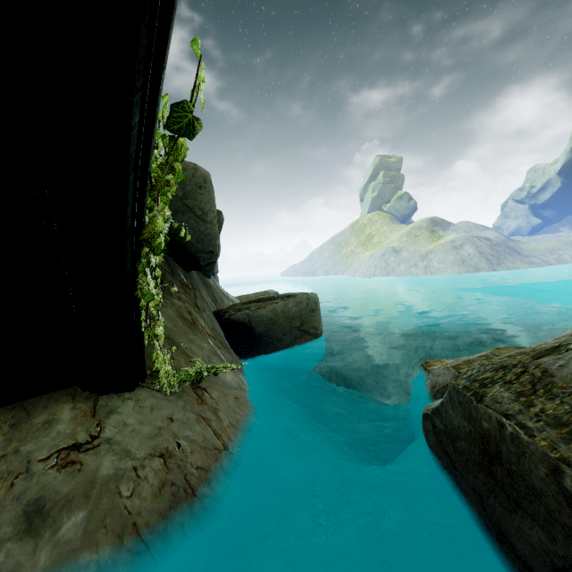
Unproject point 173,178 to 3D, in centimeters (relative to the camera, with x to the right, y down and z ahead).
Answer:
(-98, -94, 249)

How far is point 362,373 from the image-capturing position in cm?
2419

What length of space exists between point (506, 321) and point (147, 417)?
1185 inches

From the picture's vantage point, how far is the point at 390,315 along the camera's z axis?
30.8 meters

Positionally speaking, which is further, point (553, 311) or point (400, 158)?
point (400, 158)

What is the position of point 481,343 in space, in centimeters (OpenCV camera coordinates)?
(1535, 453, 2248)

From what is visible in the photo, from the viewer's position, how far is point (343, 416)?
8.11 meters

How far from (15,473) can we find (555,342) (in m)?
5.56

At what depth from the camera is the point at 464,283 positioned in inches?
1173

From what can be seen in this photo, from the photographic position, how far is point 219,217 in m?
9.52

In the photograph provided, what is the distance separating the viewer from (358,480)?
151 inches

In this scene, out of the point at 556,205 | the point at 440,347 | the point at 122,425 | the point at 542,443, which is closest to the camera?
the point at 542,443

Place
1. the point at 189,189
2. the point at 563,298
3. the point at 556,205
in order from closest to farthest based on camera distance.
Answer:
1. the point at 189,189
2. the point at 563,298
3. the point at 556,205

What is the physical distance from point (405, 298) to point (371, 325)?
18.2 ft

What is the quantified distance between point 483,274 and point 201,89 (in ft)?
119

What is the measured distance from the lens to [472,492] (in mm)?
2711

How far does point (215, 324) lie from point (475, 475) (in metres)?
6.44

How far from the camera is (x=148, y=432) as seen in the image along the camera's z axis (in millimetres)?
3607

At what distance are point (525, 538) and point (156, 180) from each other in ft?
12.4

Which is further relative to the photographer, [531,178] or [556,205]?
[531,178]

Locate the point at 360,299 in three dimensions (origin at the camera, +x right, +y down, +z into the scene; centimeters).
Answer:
(966, 179, 3703)

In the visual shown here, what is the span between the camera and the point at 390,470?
156 inches

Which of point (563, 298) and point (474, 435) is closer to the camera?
point (474, 435)
